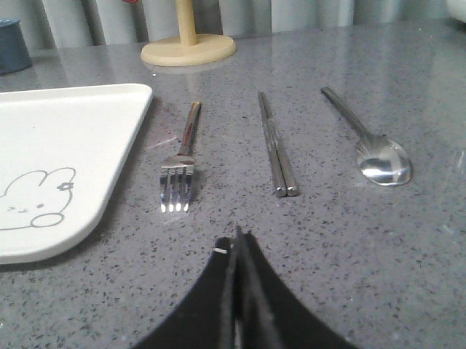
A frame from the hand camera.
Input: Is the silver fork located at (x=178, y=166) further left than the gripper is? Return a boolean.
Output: true
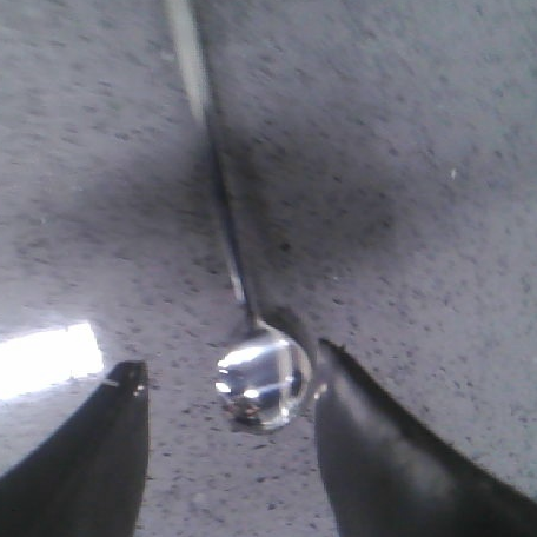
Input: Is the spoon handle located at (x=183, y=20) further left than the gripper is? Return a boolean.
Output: true
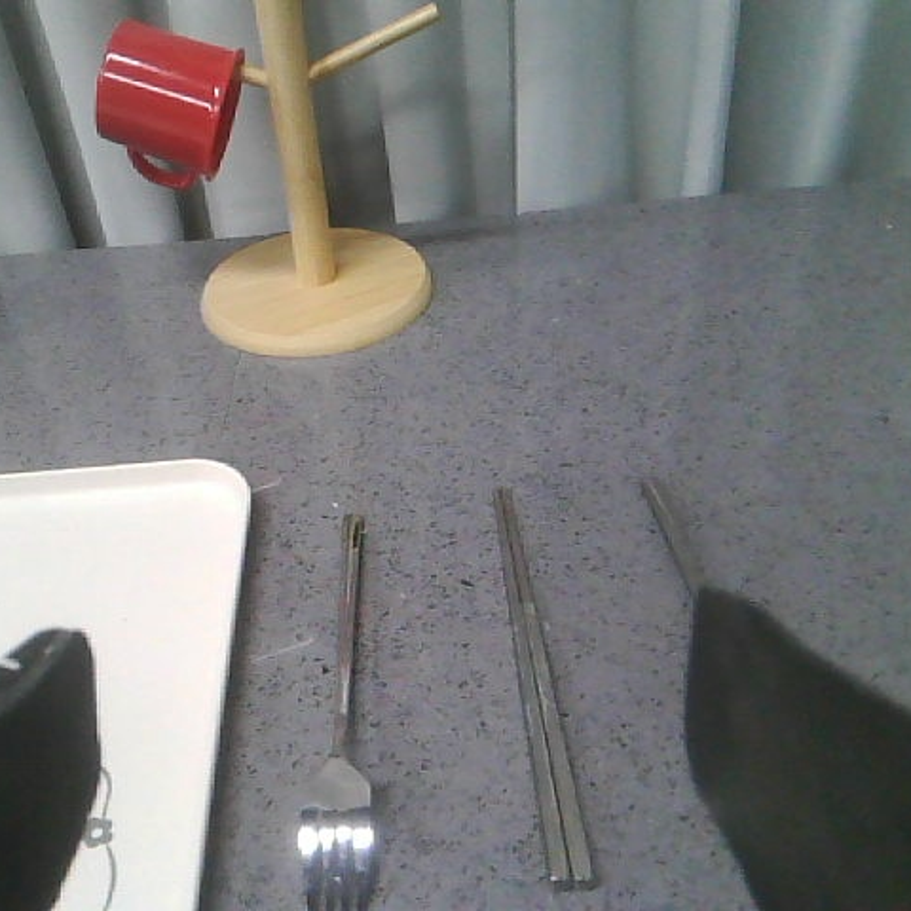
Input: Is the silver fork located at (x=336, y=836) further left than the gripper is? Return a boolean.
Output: true
